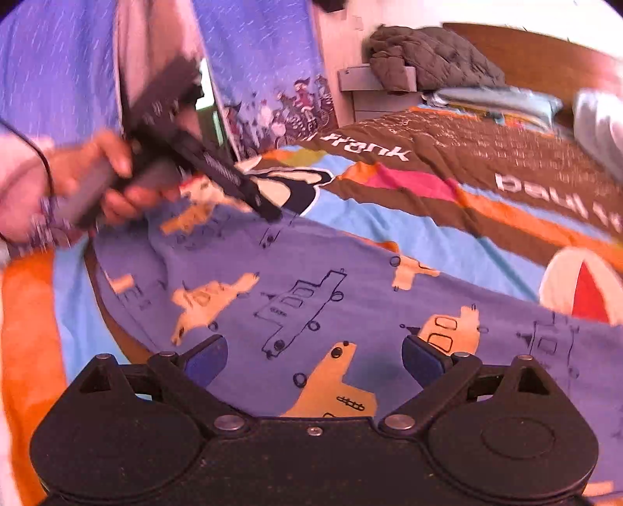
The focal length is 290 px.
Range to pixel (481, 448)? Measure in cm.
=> about 4.3 centimetres
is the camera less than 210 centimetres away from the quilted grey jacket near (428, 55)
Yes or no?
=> yes
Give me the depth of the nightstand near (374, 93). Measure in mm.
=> about 1271 millimetres
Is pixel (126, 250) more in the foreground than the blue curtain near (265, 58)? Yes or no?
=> yes
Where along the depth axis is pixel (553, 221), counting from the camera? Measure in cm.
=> about 28.1 centimetres
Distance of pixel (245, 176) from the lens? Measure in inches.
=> about 9.2 inches
